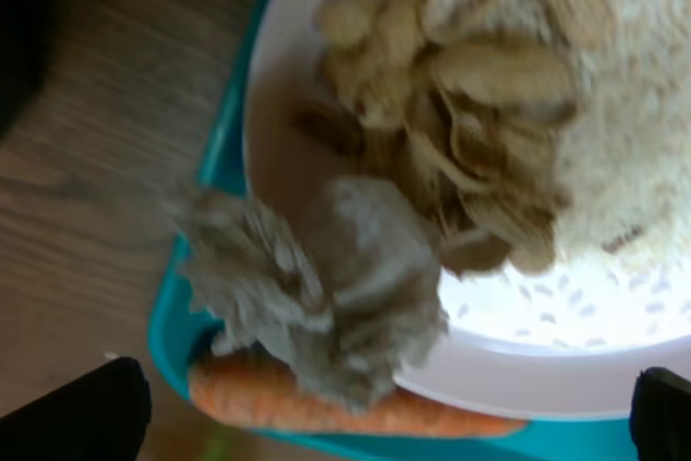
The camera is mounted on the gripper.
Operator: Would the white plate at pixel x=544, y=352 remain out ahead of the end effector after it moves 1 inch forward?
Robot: Yes
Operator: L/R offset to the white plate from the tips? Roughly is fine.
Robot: 2 inches to the right.
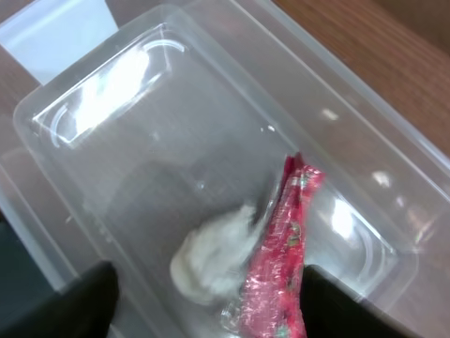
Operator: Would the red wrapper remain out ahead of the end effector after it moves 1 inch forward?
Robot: Yes
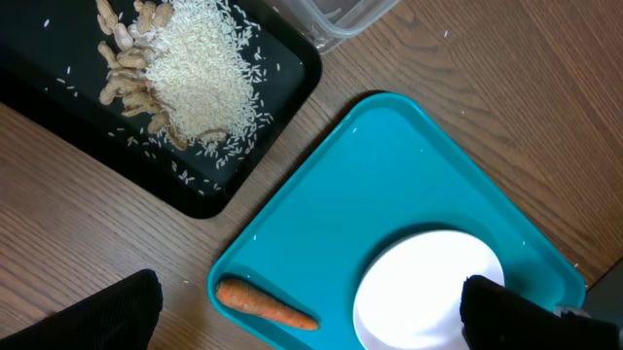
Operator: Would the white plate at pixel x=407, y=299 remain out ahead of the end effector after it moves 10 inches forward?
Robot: No
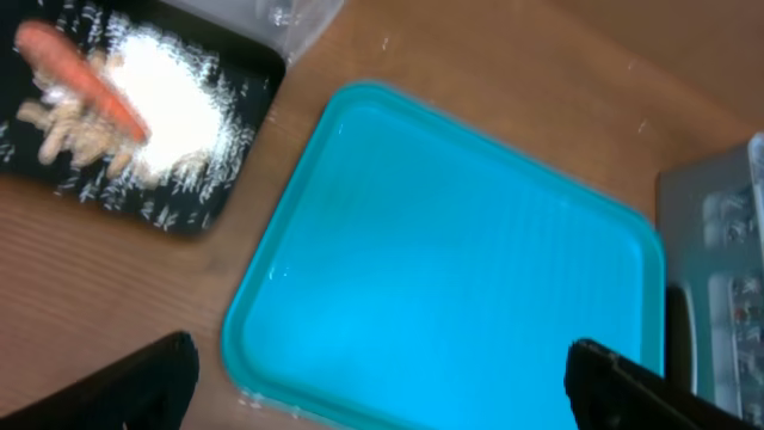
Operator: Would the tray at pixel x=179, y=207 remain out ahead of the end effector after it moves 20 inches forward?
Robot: No
